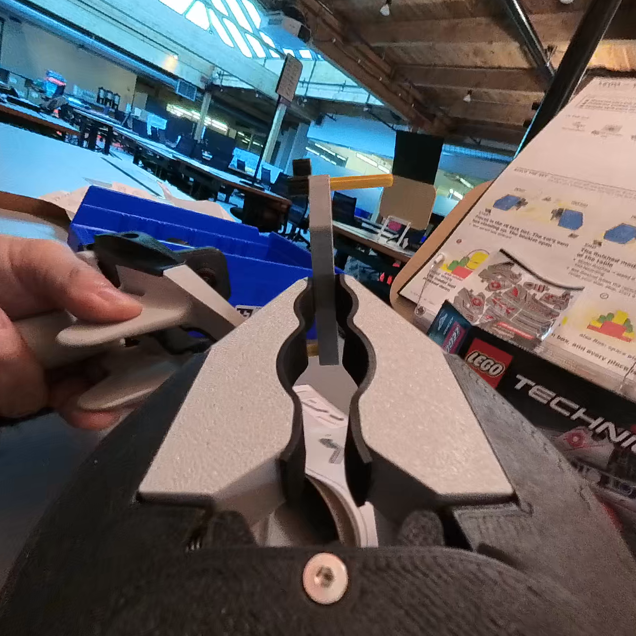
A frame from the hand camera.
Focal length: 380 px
What distance separates pixel [174, 267] from the camera?
1: 0.251 meters 2: 0.117 meters 3: 0.080 meters 4: 0.171 meters
4
From the camera, how far is pixel [490, 313]?
1: 0.271 meters 2: 0.414 meters
2
How far into the scene is pixel [527, 253], counting from the camera?
1: 0.261 meters 2: 0.434 meters 3: 0.095 meters 4: 0.157 meters
2
Depth comparison between pixel [44, 324] and pixel [344, 220]: which is farther?
1: pixel [44, 324] 2: pixel [344, 220]
2
Determine the distance from pixel [490, 313] to pixel [44, 324].
1: 0.634 meters 2: 0.396 meters
2
How much is the distance from pixel [344, 220] to pixel [72, 229]?
1: 0.440 meters 2: 0.951 meters 3: 4.434 meters 4: 2.053 meters
3
How long would a straight line from pixel [527, 253] to pixel [177, 432] be?
1: 0.324 meters 2: 0.655 meters 3: 0.461 meters
3
